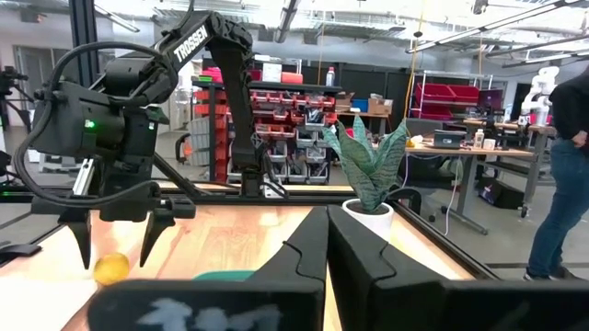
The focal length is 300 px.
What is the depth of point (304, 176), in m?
2.429
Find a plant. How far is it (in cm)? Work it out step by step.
Pixel: (369, 165)
Edge pixels: (344, 172), (406, 138)
Span in pixels = sqrt((406 - 344)^2 + (172 - 138)^2) = 71 px
Physical span ≈ 11.4 cm
Distance from the camera = focal length * physical span / span in pixels = 300 * 11.4 / 71 = 48.2 cm
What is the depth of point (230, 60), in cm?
59.2
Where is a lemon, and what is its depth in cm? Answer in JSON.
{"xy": [111, 268], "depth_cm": 39.5}
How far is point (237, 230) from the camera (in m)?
0.603
